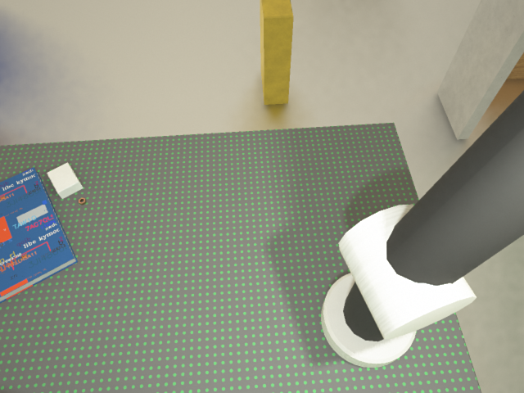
The spot at pixel column 408, row 22 is at a depth of 2109mm.
Of the spot at pixel column 463, row 132 and the spot at pixel column 156, row 151, the more remote from the camera is the spot at pixel column 463, row 132.
Of the spot at pixel column 469, row 141 and the block at pixel column 65, row 180, the one with the larger depth is the spot at pixel column 469, row 141.
Of the spot at pixel column 1, row 182 and the spot at pixel column 366, row 321, the lower depth value goes to the spot at pixel column 366, row 321.
From the viewpoint of this photo, the spot at pixel column 374, row 338 is 463mm away.
From the spot at pixel column 469, row 141 to the block at pixel column 65, row 180 it is 1590mm.
